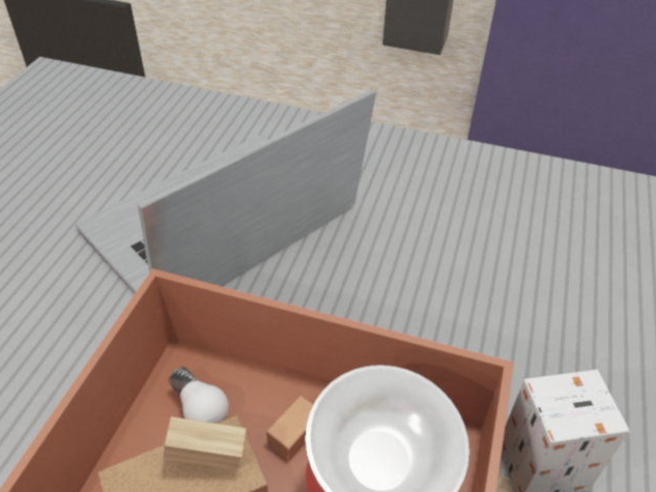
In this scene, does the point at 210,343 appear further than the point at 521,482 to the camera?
Yes

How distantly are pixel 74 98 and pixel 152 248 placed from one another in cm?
59.6

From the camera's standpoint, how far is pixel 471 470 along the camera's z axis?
2.296 ft

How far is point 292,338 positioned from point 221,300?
8.9 cm

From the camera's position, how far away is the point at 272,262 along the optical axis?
0.92 metres

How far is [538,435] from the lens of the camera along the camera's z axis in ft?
2.03

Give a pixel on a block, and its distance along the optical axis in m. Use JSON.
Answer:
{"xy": [204, 443], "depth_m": 0.613}

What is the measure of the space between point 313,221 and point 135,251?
24.9 centimetres

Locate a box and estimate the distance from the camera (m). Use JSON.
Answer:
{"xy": [562, 433], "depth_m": 0.597}

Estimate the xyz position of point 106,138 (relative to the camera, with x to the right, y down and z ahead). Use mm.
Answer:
(-371, -180, 1109)

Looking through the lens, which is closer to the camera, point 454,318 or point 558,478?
point 558,478

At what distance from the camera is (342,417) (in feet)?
2.07

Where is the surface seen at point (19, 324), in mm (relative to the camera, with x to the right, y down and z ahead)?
(-387, 99, 832)

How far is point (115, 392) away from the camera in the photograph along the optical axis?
70.2 centimetres

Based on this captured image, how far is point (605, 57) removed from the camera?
7.120 ft

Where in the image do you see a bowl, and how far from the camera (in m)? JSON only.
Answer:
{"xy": [387, 436], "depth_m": 0.634}

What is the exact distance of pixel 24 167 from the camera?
1.05 meters

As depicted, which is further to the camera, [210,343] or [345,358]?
[210,343]

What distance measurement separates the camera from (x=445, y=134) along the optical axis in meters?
2.61

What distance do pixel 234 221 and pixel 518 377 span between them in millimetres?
390
